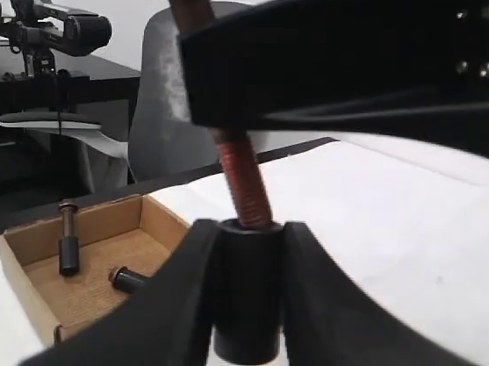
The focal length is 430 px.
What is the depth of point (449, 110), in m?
0.087
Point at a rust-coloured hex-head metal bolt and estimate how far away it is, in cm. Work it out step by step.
Location: (69, 260)
Edge pixels: (69, 200), (69, 276)
Size in the image = 276 − 200 = 76 px
True size ≈ 7.7 cm
Distance = focal length × true size / size in the image = 430 × 7.7 / 76 = 43.6 cm
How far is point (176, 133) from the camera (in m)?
1.072
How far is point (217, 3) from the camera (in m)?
1.072
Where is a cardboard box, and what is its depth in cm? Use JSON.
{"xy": [132, 232], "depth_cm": 49.5}
